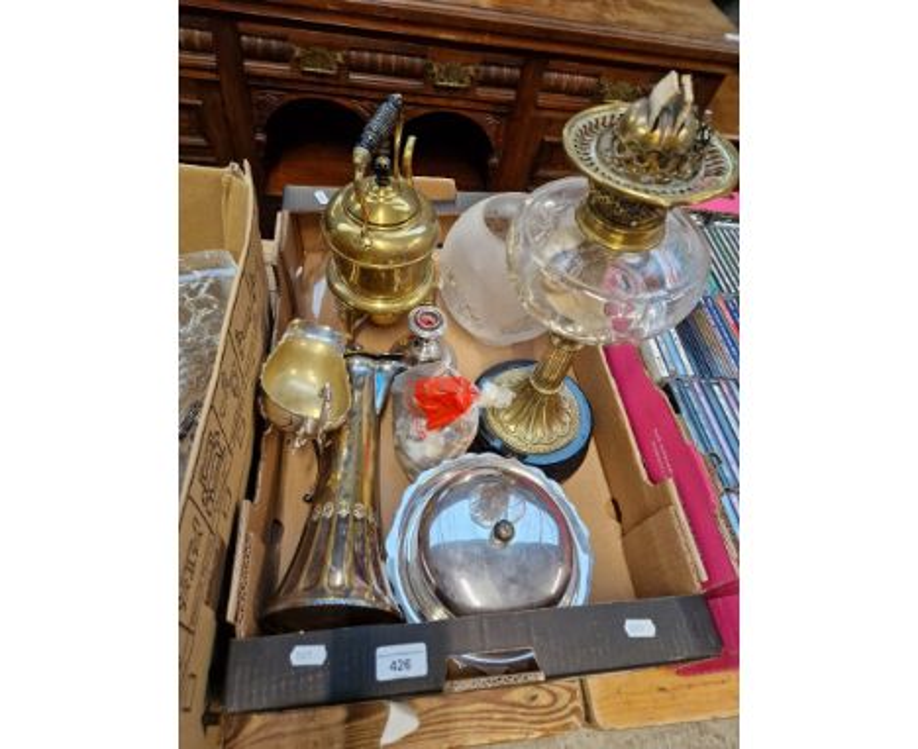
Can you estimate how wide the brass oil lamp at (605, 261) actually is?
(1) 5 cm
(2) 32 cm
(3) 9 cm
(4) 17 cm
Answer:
4
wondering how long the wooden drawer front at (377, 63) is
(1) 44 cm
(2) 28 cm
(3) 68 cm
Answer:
1
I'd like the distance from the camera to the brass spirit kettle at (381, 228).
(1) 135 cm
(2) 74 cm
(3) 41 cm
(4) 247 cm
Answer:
2
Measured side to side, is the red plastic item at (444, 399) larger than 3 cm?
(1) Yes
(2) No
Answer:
1
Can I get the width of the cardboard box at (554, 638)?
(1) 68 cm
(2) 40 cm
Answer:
2
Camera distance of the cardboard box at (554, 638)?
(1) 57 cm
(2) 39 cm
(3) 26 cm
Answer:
1
